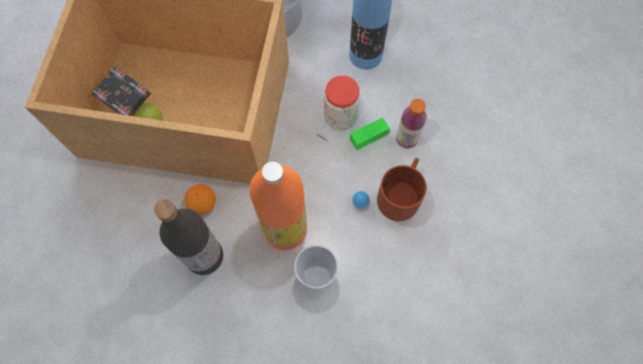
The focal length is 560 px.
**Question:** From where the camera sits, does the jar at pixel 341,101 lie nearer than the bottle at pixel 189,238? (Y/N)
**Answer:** N

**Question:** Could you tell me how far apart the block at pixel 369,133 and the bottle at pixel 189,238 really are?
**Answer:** Around 45.1 cm

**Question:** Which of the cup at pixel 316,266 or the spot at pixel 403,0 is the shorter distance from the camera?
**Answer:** The cup at pixel 316,266

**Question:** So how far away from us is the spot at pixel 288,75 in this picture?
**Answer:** Around 125.4 cm

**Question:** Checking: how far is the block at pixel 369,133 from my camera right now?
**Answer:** Around 117.0 cm

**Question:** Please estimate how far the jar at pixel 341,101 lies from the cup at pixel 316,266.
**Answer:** Around 32.5 cm

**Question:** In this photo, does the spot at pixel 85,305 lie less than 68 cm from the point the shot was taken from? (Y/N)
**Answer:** N

